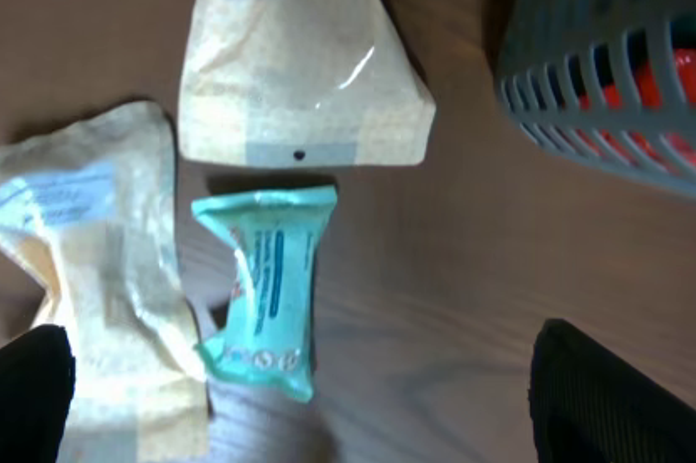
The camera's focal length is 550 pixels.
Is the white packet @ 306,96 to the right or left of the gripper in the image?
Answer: right
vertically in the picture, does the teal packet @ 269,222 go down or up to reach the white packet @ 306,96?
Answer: up
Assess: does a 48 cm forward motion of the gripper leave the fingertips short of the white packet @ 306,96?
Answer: Nope
